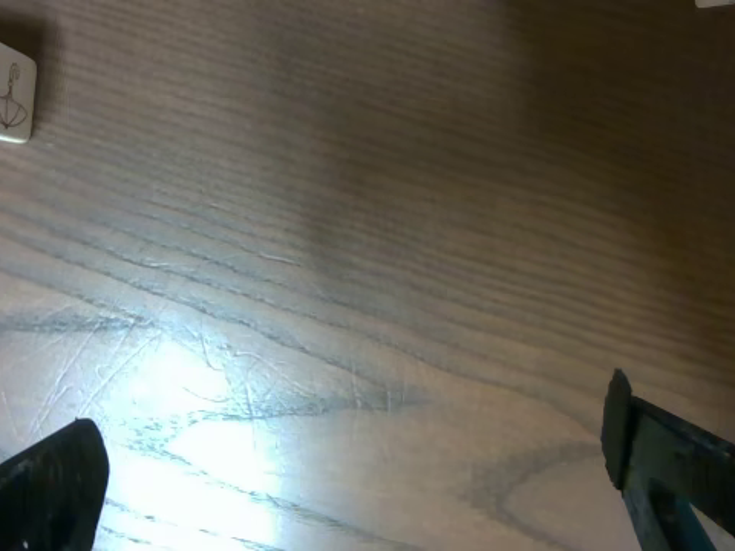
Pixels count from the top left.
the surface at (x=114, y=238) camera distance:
18.1 centimeters
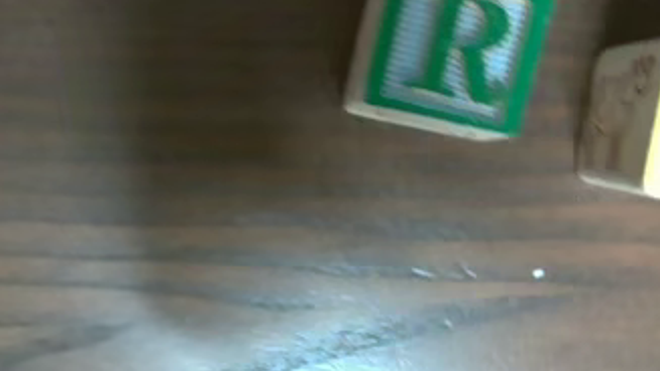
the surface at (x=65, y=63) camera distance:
14.3 centimeters
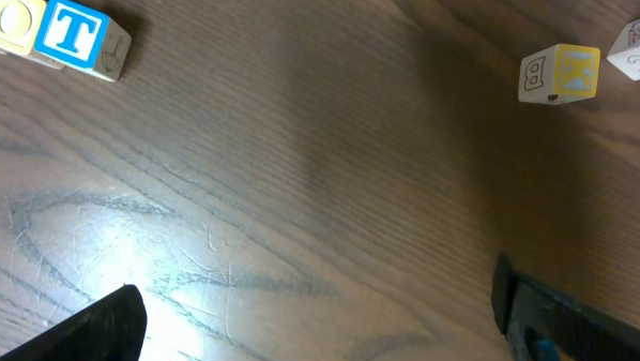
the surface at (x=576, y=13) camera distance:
24.4 centimeters
